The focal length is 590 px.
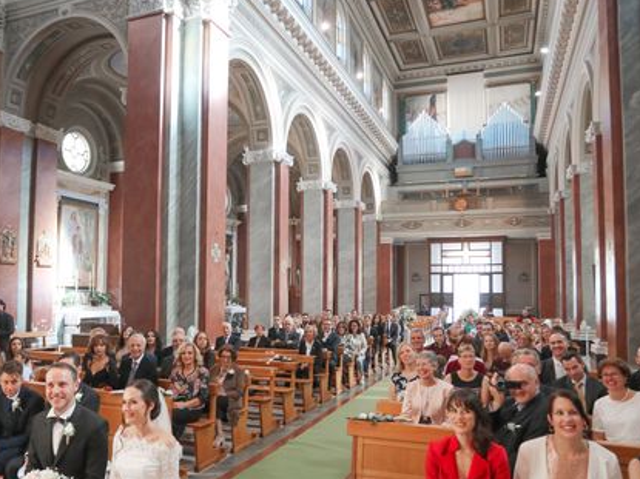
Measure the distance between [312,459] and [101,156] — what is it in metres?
13.7

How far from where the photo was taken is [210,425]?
5.83 metres

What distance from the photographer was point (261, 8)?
1267 cm

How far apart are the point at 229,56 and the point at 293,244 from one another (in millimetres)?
17385

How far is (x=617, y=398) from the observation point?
4.66 metres

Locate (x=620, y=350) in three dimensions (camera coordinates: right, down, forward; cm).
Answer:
(416, 156, 855)

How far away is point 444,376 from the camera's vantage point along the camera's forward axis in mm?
5889

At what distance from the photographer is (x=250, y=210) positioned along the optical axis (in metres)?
14.2

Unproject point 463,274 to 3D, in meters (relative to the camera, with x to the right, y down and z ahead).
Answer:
(6.67, 1.70, 28.32)

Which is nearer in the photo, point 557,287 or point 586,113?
point 586,113

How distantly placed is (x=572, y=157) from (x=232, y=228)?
13.7 m

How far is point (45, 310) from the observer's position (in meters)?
11.9

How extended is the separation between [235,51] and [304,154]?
228 inches

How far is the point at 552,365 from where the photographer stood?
6.06 metres

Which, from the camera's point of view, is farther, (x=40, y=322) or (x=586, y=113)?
(x=586, y=113)

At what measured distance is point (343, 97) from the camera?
19.0m

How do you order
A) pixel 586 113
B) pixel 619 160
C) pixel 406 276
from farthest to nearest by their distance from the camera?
pixel 406 276 → pixel 586 113 → pixel 619 160

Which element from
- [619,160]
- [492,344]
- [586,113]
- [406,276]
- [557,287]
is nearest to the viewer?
[492,344]

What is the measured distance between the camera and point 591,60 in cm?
1199

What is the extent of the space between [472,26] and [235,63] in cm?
1394

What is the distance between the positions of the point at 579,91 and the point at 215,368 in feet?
37.9

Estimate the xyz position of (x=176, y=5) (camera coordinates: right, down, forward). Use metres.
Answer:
(-2.44, -3.95, 9.88)

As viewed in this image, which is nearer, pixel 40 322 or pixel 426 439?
pixel 426 439
